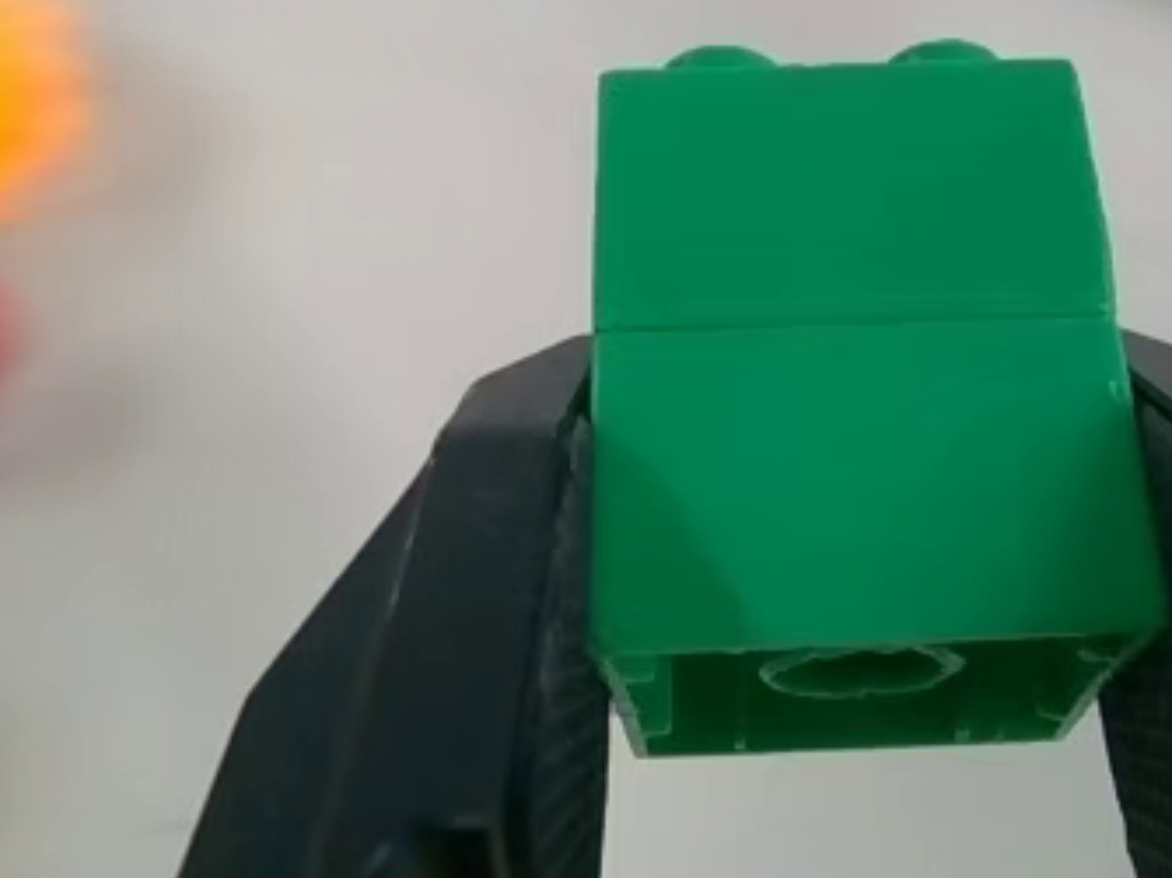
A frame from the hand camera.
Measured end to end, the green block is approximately 4.8 centimetres.
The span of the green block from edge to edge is 3.3 centimetres.
